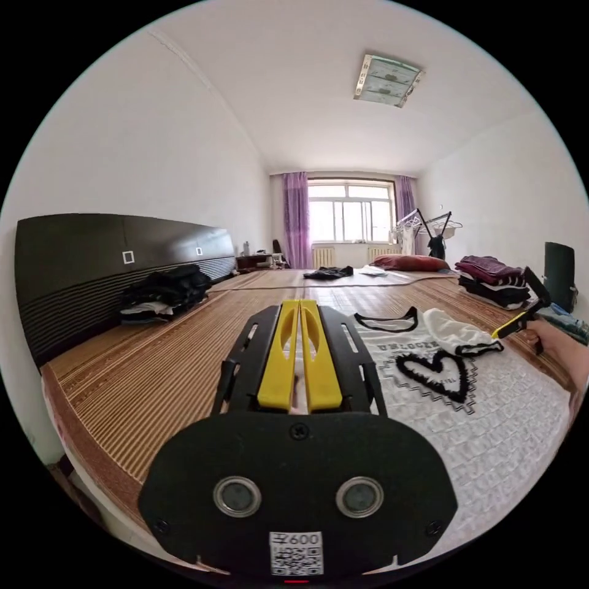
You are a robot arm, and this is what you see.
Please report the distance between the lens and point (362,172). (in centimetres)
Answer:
383.2 centimetres
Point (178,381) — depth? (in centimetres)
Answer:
30.3 centimetres
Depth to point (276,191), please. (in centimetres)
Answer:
435.8 centimetres
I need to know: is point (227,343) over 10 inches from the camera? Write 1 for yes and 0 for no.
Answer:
1
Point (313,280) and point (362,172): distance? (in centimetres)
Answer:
454.5 centimetres
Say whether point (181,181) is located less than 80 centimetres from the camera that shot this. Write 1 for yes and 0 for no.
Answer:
0
